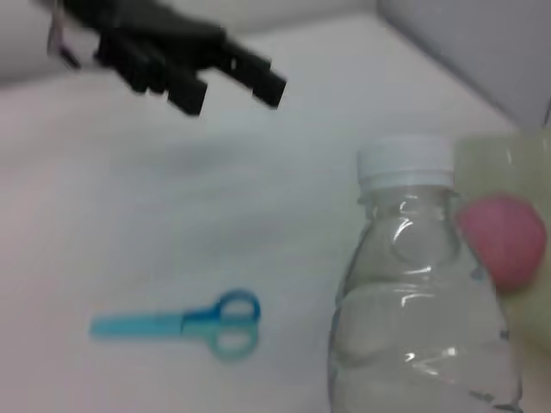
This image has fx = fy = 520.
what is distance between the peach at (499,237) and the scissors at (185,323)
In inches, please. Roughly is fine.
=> Estimated: 9 inches.
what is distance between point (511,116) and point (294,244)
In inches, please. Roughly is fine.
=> Estimated: 11 inches.
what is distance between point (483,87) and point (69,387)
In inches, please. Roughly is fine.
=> Estimated: 20 inches.
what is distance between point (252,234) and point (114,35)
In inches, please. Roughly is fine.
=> Estimated: 8 inches.
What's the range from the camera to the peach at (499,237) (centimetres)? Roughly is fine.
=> About 35 centimetres.
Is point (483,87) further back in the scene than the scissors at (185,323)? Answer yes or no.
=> Yes
